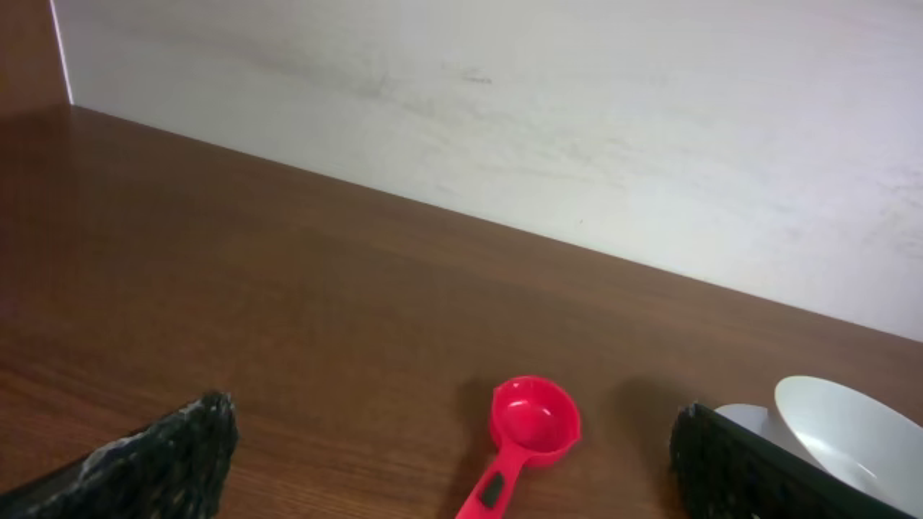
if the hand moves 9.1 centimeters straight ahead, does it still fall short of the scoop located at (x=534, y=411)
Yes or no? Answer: Yes
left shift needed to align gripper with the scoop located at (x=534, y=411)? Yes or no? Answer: No
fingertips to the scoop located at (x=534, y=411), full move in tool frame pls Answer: Right by 5.0 centimeters; down by 16.5 centimeters; forward by 17.5 centimeters
